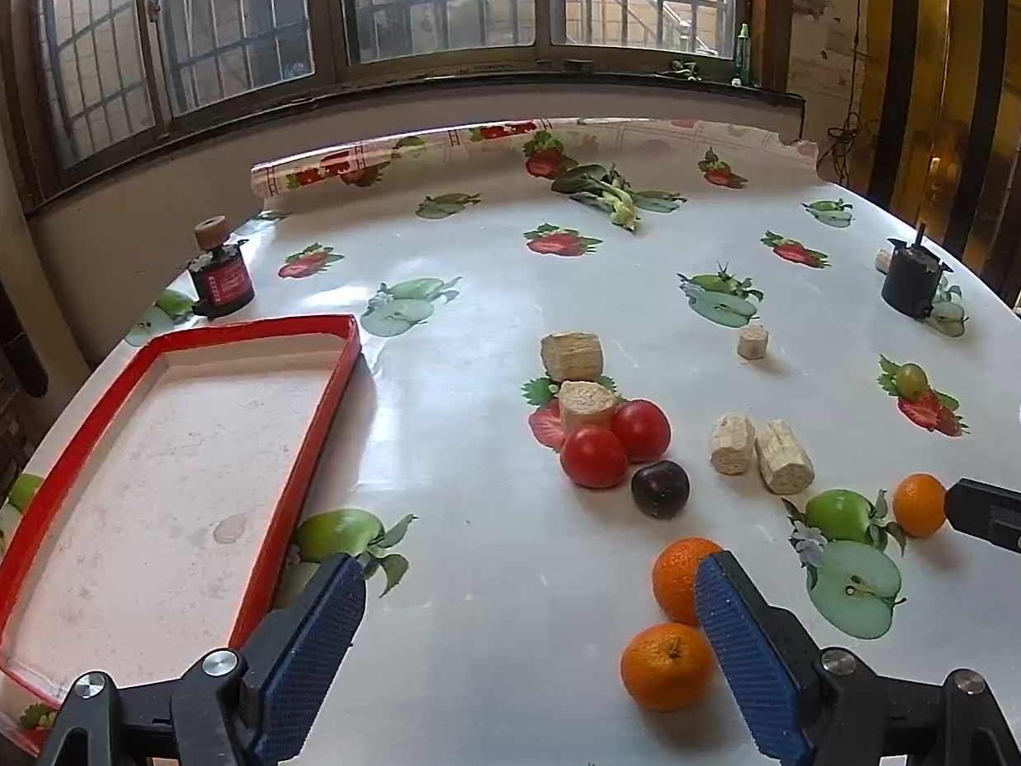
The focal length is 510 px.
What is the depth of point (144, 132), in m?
1.17
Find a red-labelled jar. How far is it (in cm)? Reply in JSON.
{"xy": [220, 278], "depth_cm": 40.5}
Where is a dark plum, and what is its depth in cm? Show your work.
Position in the image: (658, 489)
Opposite edges: (633, 501), (689, 480)
Apparent size = √((689 − 633)² + (501 − 480)²) = 60 px
True size ≈ 2.9 cm
Distance from the camera = focal length × true size / apparent size = 510 × 2.9 / 60 = 24.6 cm
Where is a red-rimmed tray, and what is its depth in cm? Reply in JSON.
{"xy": [141, 492], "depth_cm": 25.8}
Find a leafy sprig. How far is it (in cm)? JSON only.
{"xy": [606, 192], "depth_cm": 56.0}
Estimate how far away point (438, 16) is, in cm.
118.0
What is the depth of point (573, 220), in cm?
53.8
